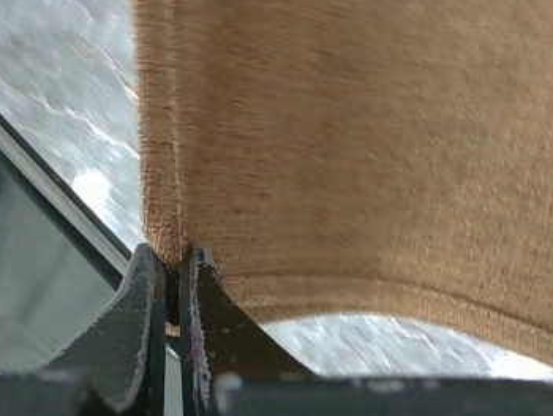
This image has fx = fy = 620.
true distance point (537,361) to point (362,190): 7.7 cm
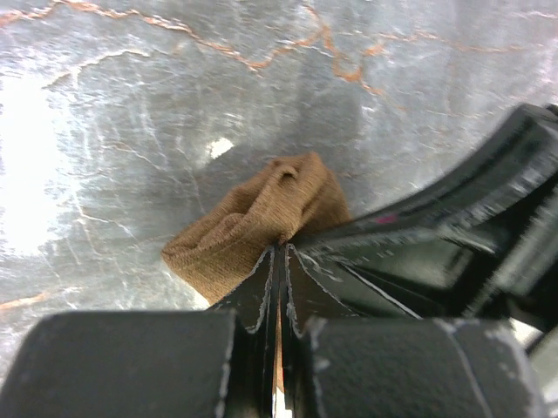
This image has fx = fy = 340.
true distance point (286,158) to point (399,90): 7.3 cm
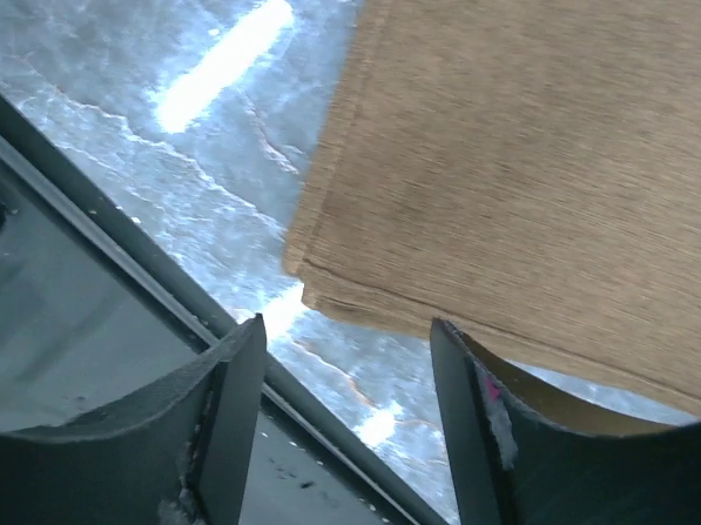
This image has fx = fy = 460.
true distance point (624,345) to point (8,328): 28.1 cm
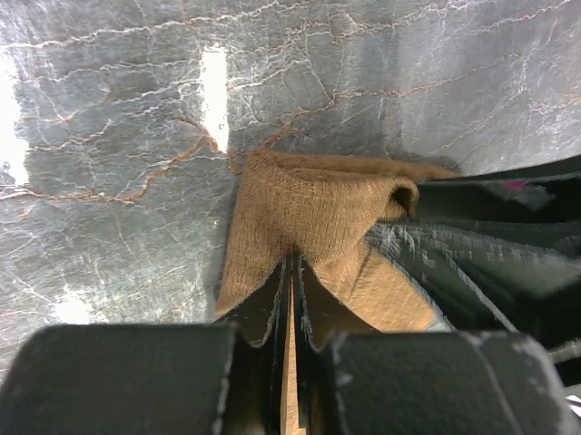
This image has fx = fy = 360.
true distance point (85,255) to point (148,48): 7.8 cm
